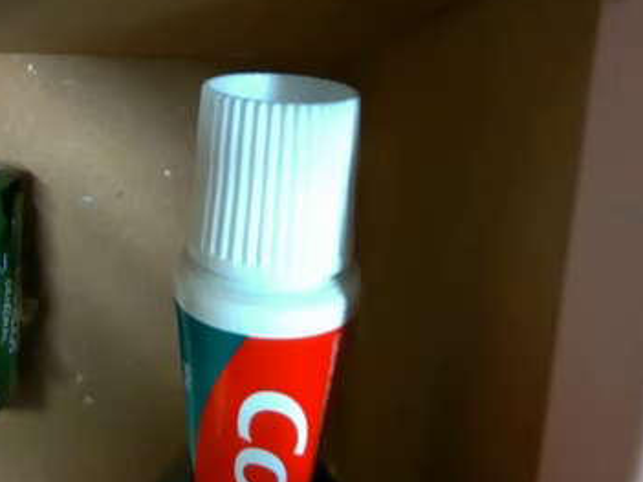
What is the distance between the camera and the red Colgate toothpaste tube at column 266, row 354 (cm)? Return JSON.

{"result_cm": 6}

What depth would a depth sensor at the camera report for point column 217, row 176 (cm)? Return JSON.

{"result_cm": 6}

Please report the distance between the lens and point column 251, row 286. Measure in cm. Return JSON.

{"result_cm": 6}

Is it point column 233, row 182 or the brown floor at column 99, row 132 that's closer to the camera? Return JSON.

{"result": "point column 233, row 182"}

Point column 52, row 98 is how far from the camera (cm)? Return JSON.

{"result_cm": 13}

What's the camera's distance to point column 279, row 114 (cm)? Return JSON.

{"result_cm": 6}

What's the depth to point column 180, row 468 (cm)? Return JSON.

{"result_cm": 8}

How far is the red Colgate toothpaste tube at column 266, row 354 from the brown floor at column 99, row 132 (cm)? Return JSON.

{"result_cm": 9}

